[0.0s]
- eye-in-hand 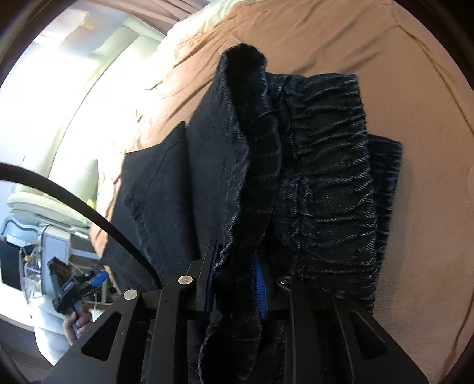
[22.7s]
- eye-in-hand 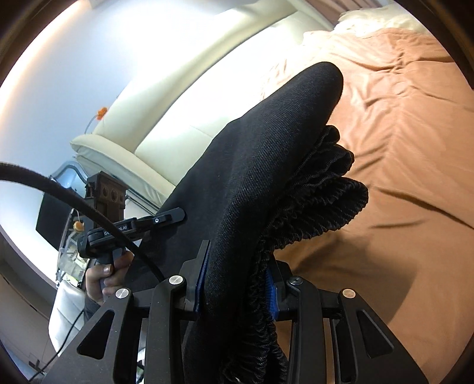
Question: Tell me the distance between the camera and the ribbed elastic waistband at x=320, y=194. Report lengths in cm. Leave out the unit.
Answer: 10.5

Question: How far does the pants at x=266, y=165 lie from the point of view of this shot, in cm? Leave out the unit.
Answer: 8.0

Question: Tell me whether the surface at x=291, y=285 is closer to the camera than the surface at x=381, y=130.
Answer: yes

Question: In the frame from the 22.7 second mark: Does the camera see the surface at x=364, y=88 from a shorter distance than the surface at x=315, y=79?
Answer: no

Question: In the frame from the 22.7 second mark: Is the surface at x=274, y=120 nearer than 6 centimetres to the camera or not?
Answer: no

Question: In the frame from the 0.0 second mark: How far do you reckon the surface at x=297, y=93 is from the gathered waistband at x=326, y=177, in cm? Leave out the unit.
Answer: 6.2

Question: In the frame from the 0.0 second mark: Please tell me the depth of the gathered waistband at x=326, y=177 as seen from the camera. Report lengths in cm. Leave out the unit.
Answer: 9.9

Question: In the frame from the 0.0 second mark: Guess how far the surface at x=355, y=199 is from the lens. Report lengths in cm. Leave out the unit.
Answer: 8.8

